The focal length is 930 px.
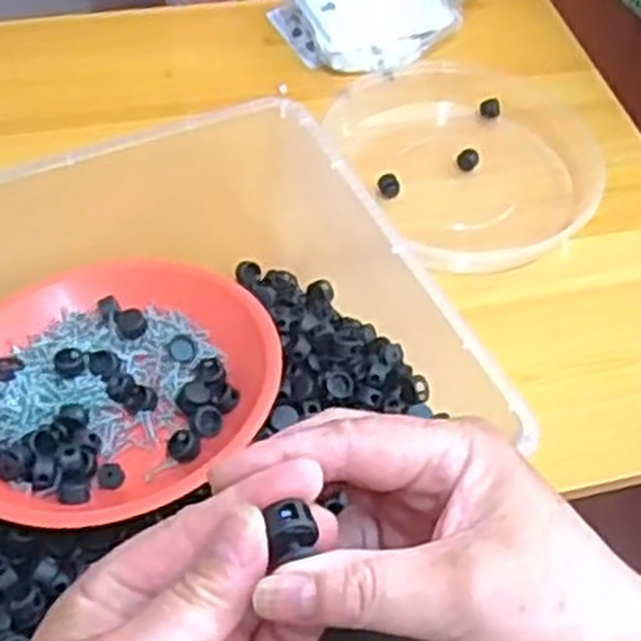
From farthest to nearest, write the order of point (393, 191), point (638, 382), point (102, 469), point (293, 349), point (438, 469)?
1. point (393, 191)
2. point (638, 382)
3. point (293, 349)
4. point (102, 469)
5. point (438, 469)

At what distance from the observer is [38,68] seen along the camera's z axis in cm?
94.9

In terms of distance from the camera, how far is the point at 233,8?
1.052 metres

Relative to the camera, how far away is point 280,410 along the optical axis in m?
0.539

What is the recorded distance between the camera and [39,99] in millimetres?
920

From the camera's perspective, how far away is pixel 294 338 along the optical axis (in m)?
0.584

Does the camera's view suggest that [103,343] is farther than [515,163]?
No

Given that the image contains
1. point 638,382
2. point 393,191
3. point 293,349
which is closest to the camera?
point 293,349

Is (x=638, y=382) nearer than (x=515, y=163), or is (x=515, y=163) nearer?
(x=638, y=382)

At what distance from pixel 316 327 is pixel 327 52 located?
44.0 cm

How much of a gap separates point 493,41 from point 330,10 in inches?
7.36

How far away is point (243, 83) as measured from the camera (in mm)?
936

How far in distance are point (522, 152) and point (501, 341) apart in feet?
0.782

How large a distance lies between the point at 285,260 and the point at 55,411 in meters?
0.225

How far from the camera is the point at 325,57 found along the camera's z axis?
936 millimetres

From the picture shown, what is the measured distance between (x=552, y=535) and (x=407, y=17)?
79.1 cm

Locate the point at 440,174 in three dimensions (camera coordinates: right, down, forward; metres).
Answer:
(0.107, -0.131, 0.829)

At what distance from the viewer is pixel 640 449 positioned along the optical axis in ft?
2.174

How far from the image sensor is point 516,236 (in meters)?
0.805

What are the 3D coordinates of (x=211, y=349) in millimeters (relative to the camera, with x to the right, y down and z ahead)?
(-67, 18, 575)

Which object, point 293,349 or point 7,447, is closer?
point 7,447

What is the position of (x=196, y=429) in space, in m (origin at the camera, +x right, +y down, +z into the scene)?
(-0.070, 0.062, 0.530)

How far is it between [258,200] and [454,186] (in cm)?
21.0
